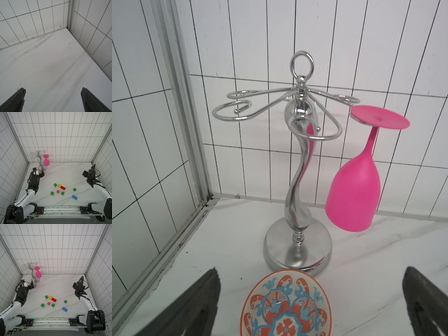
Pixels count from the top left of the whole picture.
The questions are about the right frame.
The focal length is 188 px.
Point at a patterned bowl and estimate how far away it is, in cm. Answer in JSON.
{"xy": [285, 305], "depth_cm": 29.9}
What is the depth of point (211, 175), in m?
0.540
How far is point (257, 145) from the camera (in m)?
0.488
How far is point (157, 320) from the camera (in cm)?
6.8
